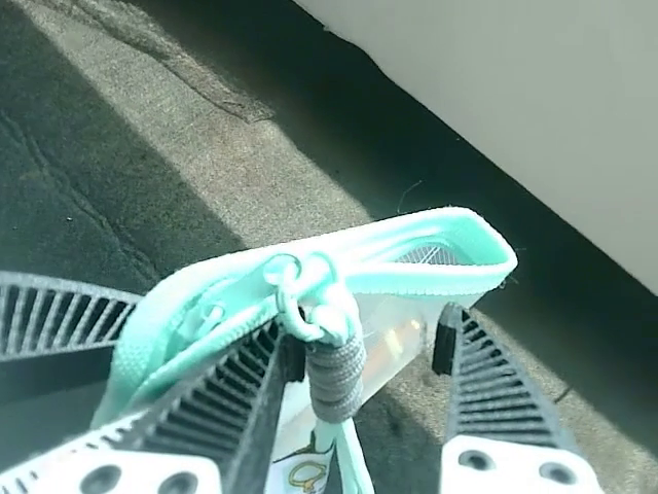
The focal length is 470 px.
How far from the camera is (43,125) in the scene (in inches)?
12.49

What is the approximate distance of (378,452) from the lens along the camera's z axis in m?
0.293

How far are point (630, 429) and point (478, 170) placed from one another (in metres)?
0.220

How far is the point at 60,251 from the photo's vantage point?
0.945ft

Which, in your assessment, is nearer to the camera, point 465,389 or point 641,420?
point 465,389

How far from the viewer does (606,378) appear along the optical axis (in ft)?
1.113

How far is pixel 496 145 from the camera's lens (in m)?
0.425

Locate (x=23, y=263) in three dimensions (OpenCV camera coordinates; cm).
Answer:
(-18.1, 1.5, 28.1)

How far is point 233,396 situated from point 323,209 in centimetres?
26.5

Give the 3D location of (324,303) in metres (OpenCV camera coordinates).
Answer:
(0.000, 0.016, 0.118)

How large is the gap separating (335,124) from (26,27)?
24.5 centimetres

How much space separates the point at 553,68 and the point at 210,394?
37.4cm

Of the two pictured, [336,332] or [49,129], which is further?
[49,129]

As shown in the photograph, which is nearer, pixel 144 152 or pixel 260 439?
pixel 260 439

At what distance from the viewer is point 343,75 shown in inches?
15.99

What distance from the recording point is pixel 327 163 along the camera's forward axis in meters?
0.370

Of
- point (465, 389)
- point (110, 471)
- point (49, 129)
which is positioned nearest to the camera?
point (110, 471)

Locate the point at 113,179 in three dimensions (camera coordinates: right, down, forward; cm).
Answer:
(-14.0, -4.0, 31.1)

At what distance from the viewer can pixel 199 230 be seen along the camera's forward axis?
0.313m

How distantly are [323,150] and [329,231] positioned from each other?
0.070 m

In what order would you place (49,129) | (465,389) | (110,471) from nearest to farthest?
(110,471) → (465,389) → (49,129)

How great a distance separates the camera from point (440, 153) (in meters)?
0.392

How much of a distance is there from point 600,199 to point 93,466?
0.419 metres
